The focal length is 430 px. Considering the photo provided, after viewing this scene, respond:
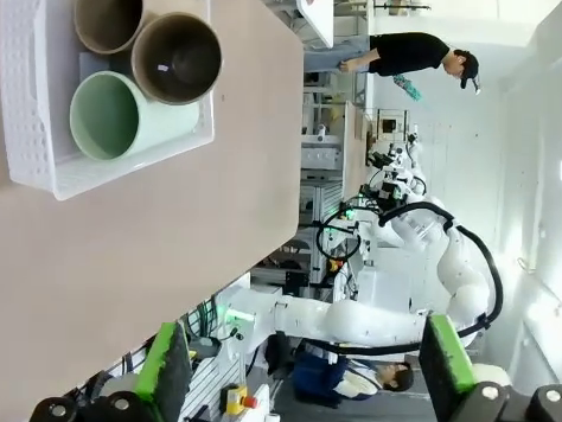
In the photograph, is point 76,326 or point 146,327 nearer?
point 76,326

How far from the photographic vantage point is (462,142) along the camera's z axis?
5.41 metres

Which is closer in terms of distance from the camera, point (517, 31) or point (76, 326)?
point (76, 326)

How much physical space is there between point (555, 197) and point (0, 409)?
471.1 centimetres

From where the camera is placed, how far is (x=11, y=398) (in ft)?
1.16

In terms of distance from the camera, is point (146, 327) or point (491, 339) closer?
point (146, 327)

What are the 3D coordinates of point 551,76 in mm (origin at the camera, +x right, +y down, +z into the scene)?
(3023, -1482, 3975)

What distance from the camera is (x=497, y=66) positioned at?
4967mm

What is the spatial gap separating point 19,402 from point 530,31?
18.636ft

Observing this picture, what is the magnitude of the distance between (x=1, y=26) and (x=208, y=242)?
0.66m

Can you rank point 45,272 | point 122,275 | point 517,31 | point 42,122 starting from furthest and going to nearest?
point 517,31 > point 122,275 > point 45,272 > point 42,122

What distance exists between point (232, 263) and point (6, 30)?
0.85 metres

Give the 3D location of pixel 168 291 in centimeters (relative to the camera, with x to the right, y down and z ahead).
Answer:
(-20.0, 14.3, 74.2)

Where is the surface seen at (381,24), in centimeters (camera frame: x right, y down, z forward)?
(119.9, -223.0, 472.5)

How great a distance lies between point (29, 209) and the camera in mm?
399

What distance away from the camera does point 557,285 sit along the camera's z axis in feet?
11.72

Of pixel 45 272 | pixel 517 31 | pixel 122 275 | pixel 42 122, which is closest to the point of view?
pixel 42 122

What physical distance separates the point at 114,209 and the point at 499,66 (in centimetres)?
571.2

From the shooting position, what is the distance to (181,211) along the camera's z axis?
794 millimetres

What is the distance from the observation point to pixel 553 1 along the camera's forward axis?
153.57 inches

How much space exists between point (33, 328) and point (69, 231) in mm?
125

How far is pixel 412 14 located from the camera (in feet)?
15.13

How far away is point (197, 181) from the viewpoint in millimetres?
864
